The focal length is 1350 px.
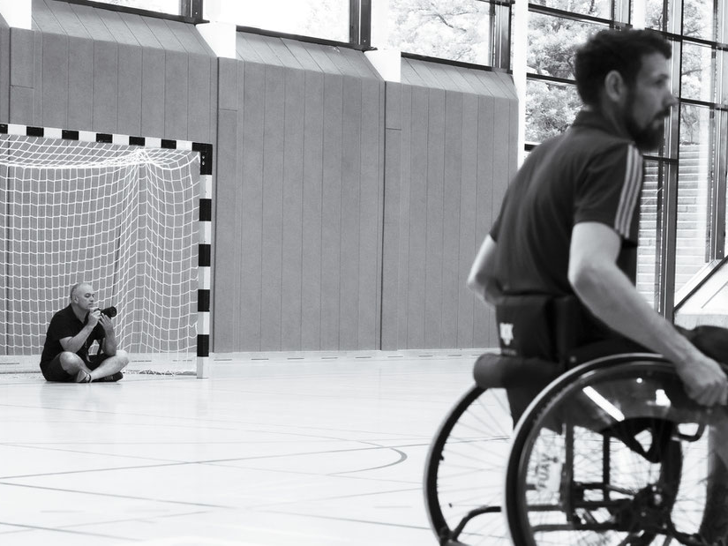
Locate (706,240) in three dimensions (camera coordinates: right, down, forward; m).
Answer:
(5.92, -0.56, 23.54)

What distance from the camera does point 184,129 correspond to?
1567cm

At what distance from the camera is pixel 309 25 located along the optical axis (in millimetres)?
17551

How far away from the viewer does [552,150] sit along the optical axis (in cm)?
316

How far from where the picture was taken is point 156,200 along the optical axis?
15.3m

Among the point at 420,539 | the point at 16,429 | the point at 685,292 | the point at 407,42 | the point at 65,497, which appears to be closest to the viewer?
the point at 420,539

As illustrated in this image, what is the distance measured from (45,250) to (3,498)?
980cm

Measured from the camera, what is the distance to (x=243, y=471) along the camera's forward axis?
563cm

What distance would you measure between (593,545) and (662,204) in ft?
65.0

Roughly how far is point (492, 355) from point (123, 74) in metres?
12.5

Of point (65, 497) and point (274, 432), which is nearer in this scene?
point (65, 497)

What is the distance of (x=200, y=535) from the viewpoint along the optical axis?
400cm

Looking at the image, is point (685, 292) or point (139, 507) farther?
point (685, 292)

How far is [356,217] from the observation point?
17.5 metres

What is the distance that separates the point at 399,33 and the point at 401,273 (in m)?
3.28

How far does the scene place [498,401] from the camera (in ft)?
11.6

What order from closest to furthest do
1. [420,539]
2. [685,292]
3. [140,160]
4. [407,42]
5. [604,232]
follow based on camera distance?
[604,232], [420,539], [140,160], [407,42], [685,292]

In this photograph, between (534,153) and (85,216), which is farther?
(85,216)

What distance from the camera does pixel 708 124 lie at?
23129 mm

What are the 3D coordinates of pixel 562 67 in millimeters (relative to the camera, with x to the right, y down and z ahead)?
(2966, -3073, 20302)

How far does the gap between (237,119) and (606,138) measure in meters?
13.4

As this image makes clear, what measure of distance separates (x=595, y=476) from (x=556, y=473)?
11 cm

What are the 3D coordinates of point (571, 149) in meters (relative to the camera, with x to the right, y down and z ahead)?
(0.47, -0.28, 3.06)
